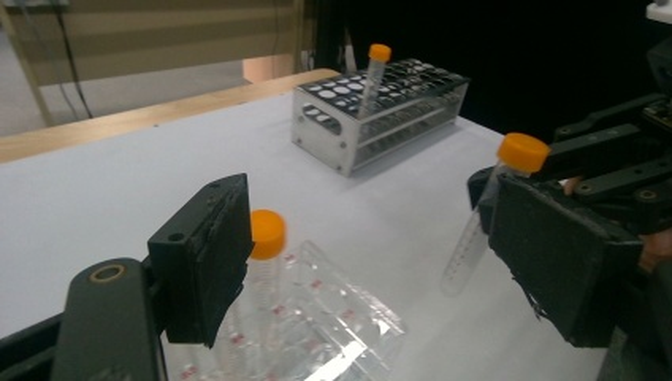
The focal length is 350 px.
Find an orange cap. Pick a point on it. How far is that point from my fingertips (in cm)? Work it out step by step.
Where the fingertips would meet: at (366, 196), depth ~ 11.2 cm
Orange cap: at (267, 221), depth ~ 14.9 cm
Ahead = object depth - fingertip depth = 14.9 - 11.2 = 3.7 cm
Right of the fingertips ~ -3.9 cm
Down from the fingertips ~ 1.1 cm
Total distance = sqrt(ahead**2 + right**2 + down**2) = sqrt(3.7**2 + (-3.9)**2 + 1.1**2) = 5.5 cm
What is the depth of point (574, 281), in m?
0.072
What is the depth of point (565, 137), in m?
0.201
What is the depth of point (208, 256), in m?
0.072
